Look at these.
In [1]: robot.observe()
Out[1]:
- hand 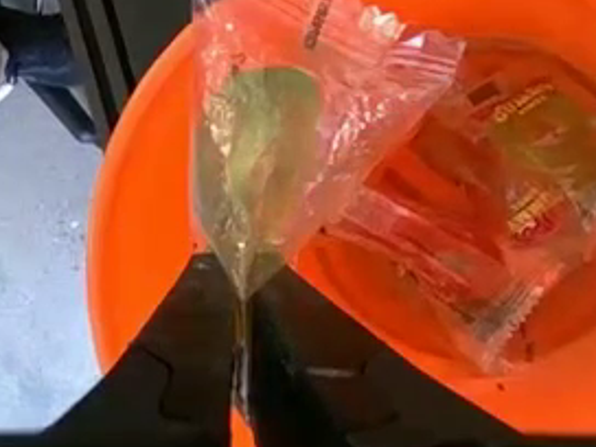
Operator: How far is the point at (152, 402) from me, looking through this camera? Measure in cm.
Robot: 6.1 cm
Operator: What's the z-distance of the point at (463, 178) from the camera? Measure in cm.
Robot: 22.8 cm
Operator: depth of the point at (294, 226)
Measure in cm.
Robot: 10.3 cm
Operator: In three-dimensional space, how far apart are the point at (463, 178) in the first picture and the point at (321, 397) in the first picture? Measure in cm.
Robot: 17.0 cm
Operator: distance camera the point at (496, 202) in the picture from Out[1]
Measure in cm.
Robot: 22.5 cm
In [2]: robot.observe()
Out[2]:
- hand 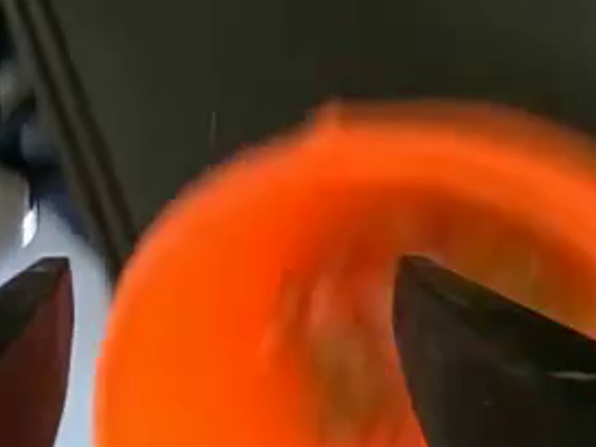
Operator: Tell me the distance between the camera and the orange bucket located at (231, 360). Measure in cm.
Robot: 22.8 cm
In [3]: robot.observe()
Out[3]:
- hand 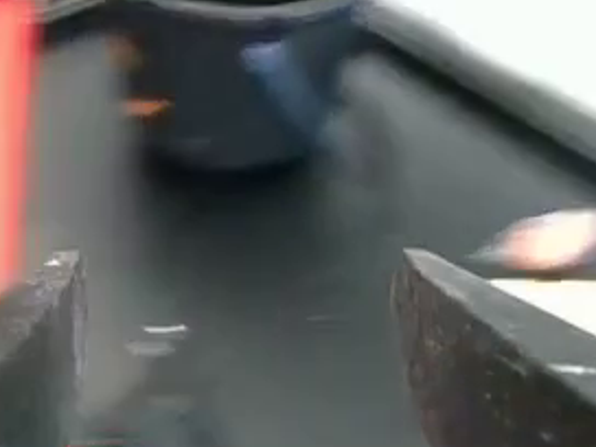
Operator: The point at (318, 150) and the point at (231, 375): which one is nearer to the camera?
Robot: the point at (231, 375)
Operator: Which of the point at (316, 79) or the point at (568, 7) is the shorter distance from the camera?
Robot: the point at (316, 79)
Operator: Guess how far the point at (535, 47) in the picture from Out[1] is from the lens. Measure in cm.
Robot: 21.6 cm
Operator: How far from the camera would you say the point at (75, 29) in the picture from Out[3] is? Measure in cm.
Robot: 58.2 cm
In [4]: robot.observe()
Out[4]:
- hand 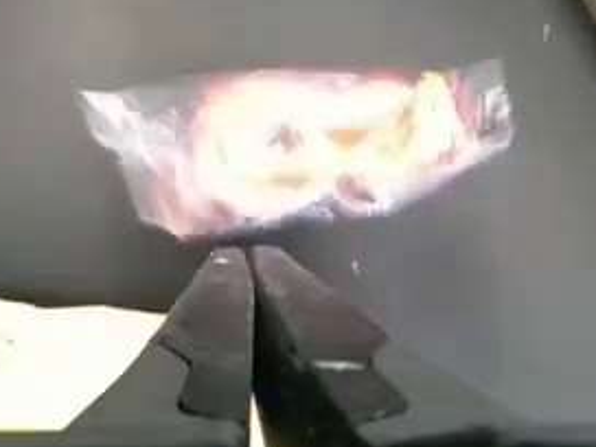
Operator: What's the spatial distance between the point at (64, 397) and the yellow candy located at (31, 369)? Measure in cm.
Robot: 0.8 cm
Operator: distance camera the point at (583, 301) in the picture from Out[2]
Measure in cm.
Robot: 23.4 cm
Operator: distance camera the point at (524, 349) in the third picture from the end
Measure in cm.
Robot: 8.2 cm
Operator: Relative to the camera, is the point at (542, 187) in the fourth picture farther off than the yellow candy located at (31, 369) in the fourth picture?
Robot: yes
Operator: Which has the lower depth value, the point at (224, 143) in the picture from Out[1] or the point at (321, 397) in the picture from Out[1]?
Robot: the point at (321, 397) in the picture from Out[1]
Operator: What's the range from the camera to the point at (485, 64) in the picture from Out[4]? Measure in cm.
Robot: 14.6 cm
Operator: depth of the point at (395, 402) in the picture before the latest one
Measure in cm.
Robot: 36.6 cm
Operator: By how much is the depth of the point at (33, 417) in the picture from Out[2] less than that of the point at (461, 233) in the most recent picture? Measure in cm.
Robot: 6.9 cm
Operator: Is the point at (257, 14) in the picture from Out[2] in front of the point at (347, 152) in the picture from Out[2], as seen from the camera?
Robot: no
